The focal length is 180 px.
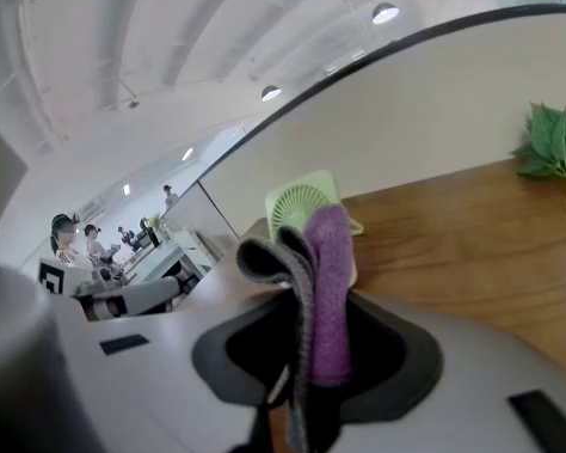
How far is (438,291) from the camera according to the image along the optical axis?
0.473ft

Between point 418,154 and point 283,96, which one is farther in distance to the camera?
point 283,96

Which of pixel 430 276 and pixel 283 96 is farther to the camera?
pixel 283 96

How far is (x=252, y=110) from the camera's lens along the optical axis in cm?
448.2

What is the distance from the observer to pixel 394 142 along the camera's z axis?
28.2 cm

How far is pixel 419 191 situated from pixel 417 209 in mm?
56

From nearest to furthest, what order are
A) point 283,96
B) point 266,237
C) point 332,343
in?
point 332,343 < point 266,237 < point 283,96

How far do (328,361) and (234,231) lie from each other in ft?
2.870

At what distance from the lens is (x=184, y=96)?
3.423 meters

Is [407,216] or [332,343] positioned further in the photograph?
[407,216]

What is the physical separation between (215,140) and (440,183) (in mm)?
5904

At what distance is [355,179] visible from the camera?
386 millimetres

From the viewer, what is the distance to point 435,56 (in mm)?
145

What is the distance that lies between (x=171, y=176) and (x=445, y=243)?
19.077 feet

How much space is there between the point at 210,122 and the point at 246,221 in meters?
4.303

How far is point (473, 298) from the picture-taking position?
11.2 cm

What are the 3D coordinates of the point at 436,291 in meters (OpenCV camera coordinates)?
(0.157, 0.076, 0.146)

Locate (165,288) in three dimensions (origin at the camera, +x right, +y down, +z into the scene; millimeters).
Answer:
(-126, 67, 182)

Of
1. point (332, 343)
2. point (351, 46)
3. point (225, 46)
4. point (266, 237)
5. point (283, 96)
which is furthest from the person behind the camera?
point (283, 96)

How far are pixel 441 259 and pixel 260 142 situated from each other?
49.1cm

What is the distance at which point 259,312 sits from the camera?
8.2 cm

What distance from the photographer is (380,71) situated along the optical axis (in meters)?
0.215

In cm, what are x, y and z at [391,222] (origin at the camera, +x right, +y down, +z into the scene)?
(18.0, -0.2, 26.8)
